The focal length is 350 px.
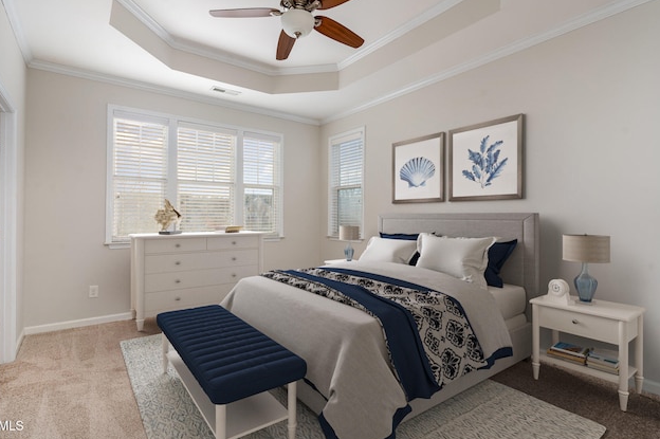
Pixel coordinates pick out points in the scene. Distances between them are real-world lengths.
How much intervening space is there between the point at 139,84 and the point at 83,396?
3.35 m

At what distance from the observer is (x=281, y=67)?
431 cm

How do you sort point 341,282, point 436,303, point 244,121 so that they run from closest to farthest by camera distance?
point 436,303 → point 341,282 → point 244,121

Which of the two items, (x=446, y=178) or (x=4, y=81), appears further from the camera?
(x=446, y=178)

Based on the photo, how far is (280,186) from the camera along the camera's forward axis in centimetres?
532

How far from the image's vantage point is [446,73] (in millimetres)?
3789

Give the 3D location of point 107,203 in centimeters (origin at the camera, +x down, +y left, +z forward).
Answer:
(-18, 252, 389)

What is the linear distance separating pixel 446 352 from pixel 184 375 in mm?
1662

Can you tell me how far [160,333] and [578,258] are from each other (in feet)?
12.4

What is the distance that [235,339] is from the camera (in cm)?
202

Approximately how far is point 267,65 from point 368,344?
3673 millimetres

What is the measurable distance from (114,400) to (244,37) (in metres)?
3.38

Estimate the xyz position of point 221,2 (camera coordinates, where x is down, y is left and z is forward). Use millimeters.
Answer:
(-1860, 931, 2967)

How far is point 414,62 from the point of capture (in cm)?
355

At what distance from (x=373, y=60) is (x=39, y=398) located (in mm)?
4096

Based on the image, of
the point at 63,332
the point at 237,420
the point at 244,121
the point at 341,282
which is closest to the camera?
the point at 237,420

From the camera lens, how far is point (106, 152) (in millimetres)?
3898

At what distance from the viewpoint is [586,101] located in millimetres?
2793

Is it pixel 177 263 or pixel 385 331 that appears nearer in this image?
pixel 385 331

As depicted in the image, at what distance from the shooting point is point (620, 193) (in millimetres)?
2615

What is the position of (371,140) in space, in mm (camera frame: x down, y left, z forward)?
(-1096, -577, 4792)

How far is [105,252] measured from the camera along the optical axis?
12.8ft

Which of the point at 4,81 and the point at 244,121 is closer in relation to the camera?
the point at 4,81
